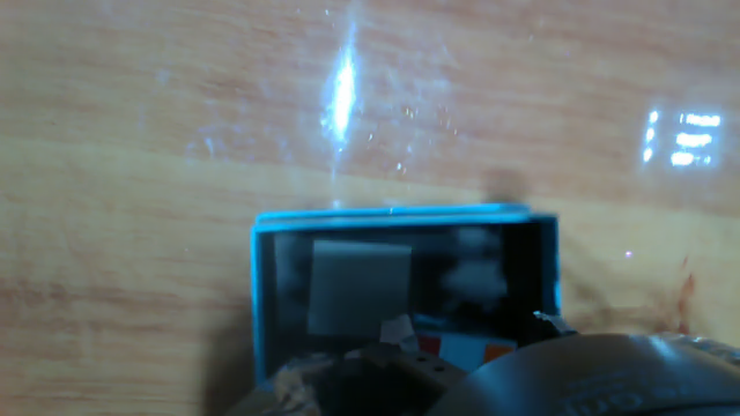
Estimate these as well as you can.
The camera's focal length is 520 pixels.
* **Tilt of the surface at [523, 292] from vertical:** 0°
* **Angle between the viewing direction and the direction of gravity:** 6°
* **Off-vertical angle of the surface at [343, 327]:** 87°
